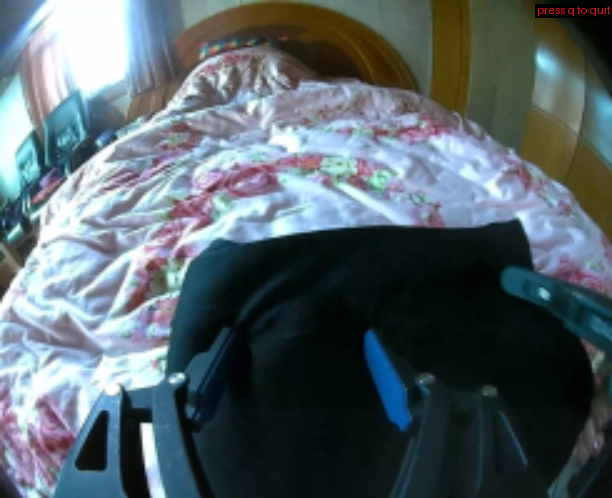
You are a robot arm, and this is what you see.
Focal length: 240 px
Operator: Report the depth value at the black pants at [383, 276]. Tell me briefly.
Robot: It's 13.8 centimeters away.
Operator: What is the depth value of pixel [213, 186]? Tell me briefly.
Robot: Around 29.2 centimeters.
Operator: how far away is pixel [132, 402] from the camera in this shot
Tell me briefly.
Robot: 5.8 centimeters, roughly.
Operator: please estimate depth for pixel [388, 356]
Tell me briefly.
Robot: 8.8 centimeters from the camera.
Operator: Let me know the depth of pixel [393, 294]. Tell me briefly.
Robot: The camera is 13.4 centimeters from pixel [393, 294].
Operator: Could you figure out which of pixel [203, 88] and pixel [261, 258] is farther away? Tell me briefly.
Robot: That would be pixel [203, 88].
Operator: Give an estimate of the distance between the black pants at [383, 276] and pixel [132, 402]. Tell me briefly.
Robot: Around 14.3 centimeters, point to point.
